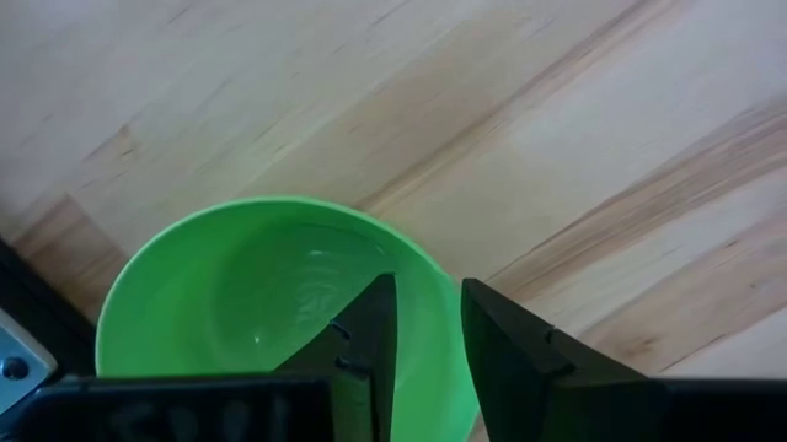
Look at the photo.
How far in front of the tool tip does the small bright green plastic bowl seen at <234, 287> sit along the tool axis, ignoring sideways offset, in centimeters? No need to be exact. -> 4 centimeters from the fingertips.
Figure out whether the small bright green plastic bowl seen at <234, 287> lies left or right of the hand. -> Left!
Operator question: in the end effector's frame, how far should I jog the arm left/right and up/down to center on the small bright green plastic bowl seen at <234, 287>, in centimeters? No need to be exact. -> It's 7 centimeters left and 2 centimeters down in the gripper's frame.
